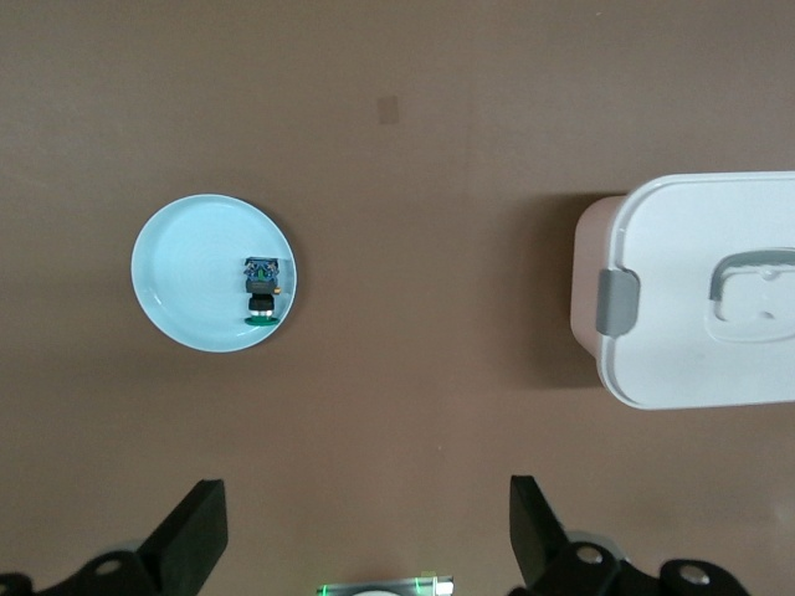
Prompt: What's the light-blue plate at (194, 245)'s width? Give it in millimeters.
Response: About 185 millimeters, judging by the image.

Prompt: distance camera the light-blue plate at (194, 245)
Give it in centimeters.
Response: Approximately 55.9 centimeters.

